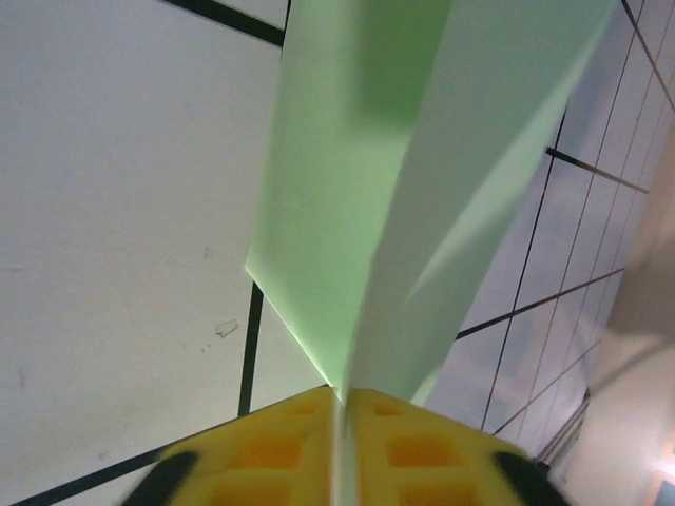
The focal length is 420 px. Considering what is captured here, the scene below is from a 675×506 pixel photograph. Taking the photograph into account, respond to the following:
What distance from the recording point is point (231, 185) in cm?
9.5

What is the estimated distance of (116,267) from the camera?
8.2 centimetres

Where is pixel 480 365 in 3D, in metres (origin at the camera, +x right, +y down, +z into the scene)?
(0.085, 0.065, 0.245)

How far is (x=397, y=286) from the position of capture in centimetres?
15.1

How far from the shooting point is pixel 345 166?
118mm

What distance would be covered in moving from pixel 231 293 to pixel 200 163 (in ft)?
0.107

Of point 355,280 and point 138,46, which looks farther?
point 355,280

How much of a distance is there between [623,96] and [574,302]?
17.7 cm

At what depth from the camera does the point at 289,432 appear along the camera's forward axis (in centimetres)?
7.2

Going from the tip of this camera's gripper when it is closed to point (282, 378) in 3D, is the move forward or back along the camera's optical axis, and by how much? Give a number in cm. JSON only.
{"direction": "forward", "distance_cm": 3.2}

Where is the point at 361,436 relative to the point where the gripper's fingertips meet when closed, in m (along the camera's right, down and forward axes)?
(0.003, -0.004, -0.025)

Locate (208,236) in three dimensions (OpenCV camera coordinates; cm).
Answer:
(-2.9, -0.4, 9.5)

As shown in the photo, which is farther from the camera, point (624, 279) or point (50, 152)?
point (624, 279)

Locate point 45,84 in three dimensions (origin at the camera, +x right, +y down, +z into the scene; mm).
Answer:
(-47, -27, 66)

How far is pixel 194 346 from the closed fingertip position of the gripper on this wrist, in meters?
0.038

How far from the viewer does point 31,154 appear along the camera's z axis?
0.067 m

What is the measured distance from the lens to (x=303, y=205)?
0.111 m

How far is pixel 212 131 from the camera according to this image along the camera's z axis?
0.089 metres

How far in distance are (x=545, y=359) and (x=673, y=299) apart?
0.347 metres

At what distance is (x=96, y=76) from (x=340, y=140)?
0.060m

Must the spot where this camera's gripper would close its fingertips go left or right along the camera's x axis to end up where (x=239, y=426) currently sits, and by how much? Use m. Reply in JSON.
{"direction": "left", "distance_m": 0.018}

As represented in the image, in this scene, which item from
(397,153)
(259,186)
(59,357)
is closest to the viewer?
(59,357)

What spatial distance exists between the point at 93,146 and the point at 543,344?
1.163 ft

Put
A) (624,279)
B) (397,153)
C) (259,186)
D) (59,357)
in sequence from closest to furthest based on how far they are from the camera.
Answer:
(59,357) → (259,186) → (397,153) → (624,279)

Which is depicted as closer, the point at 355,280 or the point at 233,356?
the point at 233,356

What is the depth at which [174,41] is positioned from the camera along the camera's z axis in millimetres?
78
